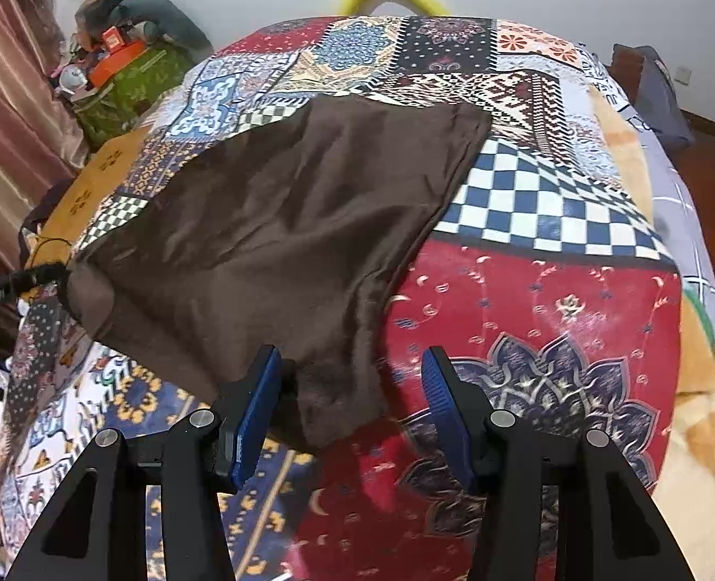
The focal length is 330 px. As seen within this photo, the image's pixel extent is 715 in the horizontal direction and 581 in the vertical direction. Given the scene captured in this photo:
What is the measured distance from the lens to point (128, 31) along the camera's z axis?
0.862 metres

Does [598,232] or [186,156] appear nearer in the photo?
[598,232]

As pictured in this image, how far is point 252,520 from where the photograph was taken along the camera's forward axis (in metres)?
0.135

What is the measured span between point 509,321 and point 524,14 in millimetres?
1293

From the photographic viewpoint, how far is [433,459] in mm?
127

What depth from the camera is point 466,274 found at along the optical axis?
0.165m

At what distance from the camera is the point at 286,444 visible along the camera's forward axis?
0.148 metres

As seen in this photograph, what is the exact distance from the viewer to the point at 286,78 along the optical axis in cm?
43.2

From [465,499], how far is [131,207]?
1.819 ft

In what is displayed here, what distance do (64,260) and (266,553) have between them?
0.633 m

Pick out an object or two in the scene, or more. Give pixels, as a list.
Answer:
- dark cushion (652,94)

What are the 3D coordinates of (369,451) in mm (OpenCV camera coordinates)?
(6, 73, 140)

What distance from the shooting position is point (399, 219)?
0.596ft

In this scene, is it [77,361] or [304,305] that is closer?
[304,305]

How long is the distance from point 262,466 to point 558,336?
0.157 metres

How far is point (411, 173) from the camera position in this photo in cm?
19.9

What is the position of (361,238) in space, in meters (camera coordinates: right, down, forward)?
(0.002, -0.028, 0.176)

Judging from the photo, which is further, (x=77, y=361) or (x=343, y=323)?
(x=77, y=361)
